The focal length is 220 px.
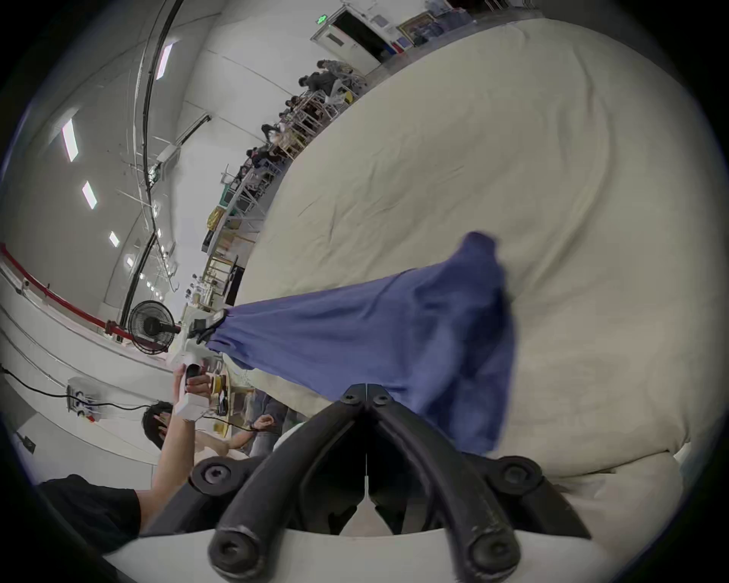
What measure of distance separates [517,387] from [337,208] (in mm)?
499

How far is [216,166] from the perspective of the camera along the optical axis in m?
7.487

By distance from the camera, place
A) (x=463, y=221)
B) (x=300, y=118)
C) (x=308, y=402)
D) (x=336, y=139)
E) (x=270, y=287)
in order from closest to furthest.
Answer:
(x=463, y=221) < (x=308, y=402) < (x=270, y=287) < (x=336, y=139) < (x=300, y=118)

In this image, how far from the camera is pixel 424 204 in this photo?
11.71 inches

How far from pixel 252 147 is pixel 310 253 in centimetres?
961.7

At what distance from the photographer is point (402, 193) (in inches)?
13.54

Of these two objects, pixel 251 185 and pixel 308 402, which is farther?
pixel 251 185

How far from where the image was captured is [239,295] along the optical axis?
0.994 metres

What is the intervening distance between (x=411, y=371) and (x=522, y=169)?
10.74 inches

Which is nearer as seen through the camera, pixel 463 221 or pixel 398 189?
pixel 463 221

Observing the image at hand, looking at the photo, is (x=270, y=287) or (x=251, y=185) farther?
(x=251, y=185)

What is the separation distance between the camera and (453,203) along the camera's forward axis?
0.261 metres

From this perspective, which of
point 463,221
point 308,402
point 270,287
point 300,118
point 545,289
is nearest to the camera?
point 545,289

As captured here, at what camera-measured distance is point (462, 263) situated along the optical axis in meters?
0.202

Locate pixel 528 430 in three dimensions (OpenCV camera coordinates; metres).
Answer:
(0.136, 0.115, 0.119)

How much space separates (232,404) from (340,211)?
147.9cm

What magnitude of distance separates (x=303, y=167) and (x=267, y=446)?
1.496m

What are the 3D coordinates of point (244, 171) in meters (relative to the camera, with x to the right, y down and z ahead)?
(-4.340, -4.338, 6.242)

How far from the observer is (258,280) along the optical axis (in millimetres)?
798

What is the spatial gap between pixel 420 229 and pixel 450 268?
10.4cm

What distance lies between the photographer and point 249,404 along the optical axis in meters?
1.062

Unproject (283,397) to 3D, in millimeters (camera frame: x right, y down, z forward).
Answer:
(-167, 219, 394)

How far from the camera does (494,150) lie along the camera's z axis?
0.231 m
